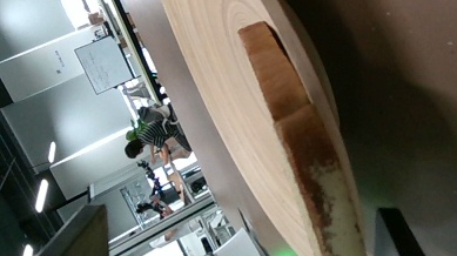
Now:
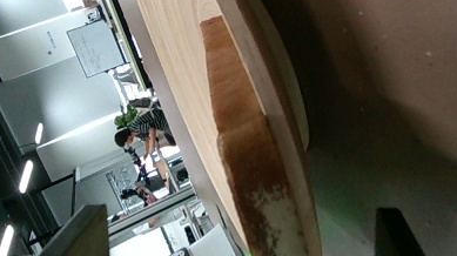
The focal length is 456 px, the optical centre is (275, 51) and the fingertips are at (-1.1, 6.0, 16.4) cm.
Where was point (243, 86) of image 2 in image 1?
[290, 81]
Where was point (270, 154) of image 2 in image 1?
[321, 135]
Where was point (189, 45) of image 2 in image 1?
[218, 52]
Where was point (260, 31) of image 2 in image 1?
[301, 33]
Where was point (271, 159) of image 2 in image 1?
[323, 138]
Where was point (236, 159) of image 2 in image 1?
[294, 140]
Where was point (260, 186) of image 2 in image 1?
[315, 161]
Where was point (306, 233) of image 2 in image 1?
[354, 200]
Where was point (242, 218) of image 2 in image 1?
[302, 188]
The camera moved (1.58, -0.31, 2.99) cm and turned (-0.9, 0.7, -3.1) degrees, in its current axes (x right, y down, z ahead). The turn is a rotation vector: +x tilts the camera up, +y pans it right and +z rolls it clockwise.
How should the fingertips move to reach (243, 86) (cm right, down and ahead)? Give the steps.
Same point in image 1: (290, 81)
Lens distortion: small
With the camera's turn undone = (290, 81) rotated by (0.9, -0.7, 3.1) degrees = (283, 74)
Shift in x = 283 - 243 = 40 px
Pixels from centre = 283 - 275 = 8 px
Depth = (focal length · move right - pixels from centre · move ahead) / shift = (456 · 1.58 - 8 · 2.99) / 40 = (720.48 - 23.92) / 40 = 696.56 / 40 = 17.4 cm
Right of the camera = (x - centre x) · depth / focal length = (243 - 275) · 17.4 / 456 = -1.2 cm
Down from the camera = (y - centre y) · depth / focal length = (86 - 51) · 17.4 / 456 = 1.3 cm
From the fingertips = (right, down, depth) - fingertips = (-1.2, 1.3, 17.4) - (-1.1, 6.0, 16.4) = (-0.1, -4.7, 1.0) cm
Between the fingers? no
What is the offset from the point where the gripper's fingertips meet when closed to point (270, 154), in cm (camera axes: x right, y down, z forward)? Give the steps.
Same point in image 1: (321, 135)
Lens distortion: small
With the camera's turn undone = (321, 135) rotated by (0.9, -0.7, 3.1) degrees = (311, 130)
Shift in x = 311 - 270 = 41 px
Pixels from centre = 311 - 275 = 36 px
Depth = (focal length · move right - pixels from centre · move ahead) / shift = (456 · 1.58 - 36 · 2.99) / 41 = (720.48 - 107.64) / 41 = 612.84 / 41 = 14.9 cm
Right of the camera = (x - centre x) · depth / focal length = (270 - 275) · 14.9 / 456 = -0.2 cm
Down from the camera = (y - centre y) · depth / focal length = (154 - 51) · 14.9 / 456 = 3.4 cm
From the fingertips = (right, down, depth) - fingertips = (-0.2, 3.4, 14.9) - (-1.1, 6.0, 16.4) = (0.9, -2.6, -1.5) cm
Between the fingers? no
